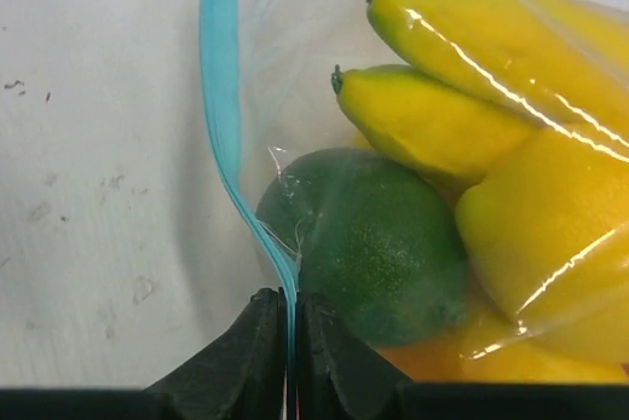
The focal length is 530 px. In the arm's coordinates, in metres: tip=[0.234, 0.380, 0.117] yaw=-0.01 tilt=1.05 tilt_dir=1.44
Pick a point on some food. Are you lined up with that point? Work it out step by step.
Food: at (356, 216)
Where the gripper would land if lowered vertically: (290, 303)
Error right in the image ≈ 0.019 m
Error up in the image ≈ 0.025 m
Image right, in the arm's axes = (cos(yaw), sin(yaw)) = (cos(-0.01), sin(-0.01)) = (1.000, -0.010)
Image up, in the arm's axes = (-sin(yaw), cos(yaw)) = (0.010, 1.000)
Move = error right · image right + error up · image up = 0.019 · (1.000, -0.010) + 0.025 · (0.010, 1.000) = (0.019, 0.025) m
Target = tip + move = (0.234, 0.380) + (0.019, 0.025) = (0.253, 0.405) m
Distance to move = √(0.019² + 0.025²) = 0.031 m
Lined up (within 0.02 m)? 0.031 ≥ 0.02, so no
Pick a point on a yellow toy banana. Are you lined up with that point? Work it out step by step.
Yellow toy banana: at (524, 46)
Where the gripper would land if lowered vertically: (290, 303)
Error right in the image ≈ 0.056 m
Error up in the image ≈ 0.067 m
Image right, in the arm's axes = (cos(yaw), sin(yaw)) = (cos(-0.01), sin(-0.01)) = (1.000, -0.010)
Image up, in the arm's axes = (-sin(yaw), cos(yaw)) = (0.010, 1.000)
Move = error right · image right + error up · image up = 0.056 · (1.000, -0.010) + 0.067 · (0.010, 1.000) = (0.057, 0.066) m
Target = tip + move = (0.234, 0.380) + (0.057, 0.066) = (0.291, 0.446) m
Distance to move = √(0.057² + 0.066²) = 0.087 m
Lined up (within 0.02 m)? 0.087 ≥ 0.02, so no
